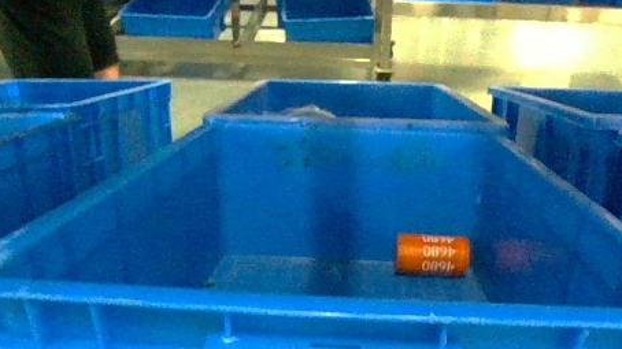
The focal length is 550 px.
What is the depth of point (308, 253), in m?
0.64
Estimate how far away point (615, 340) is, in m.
0.21
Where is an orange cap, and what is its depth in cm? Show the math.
Pixel: (422, 253)
Edges: (396, 253), (470, 257)
Size in the image = √((470 − 396)² + (257 − 253)²) = 74 px
Actual size ≈ 7.9 cm
Distance from the camera = focal length × actual size ÷ size in the image = 550 × 7.9 ÷ 74 = 58.7 cm
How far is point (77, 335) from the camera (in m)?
0.22
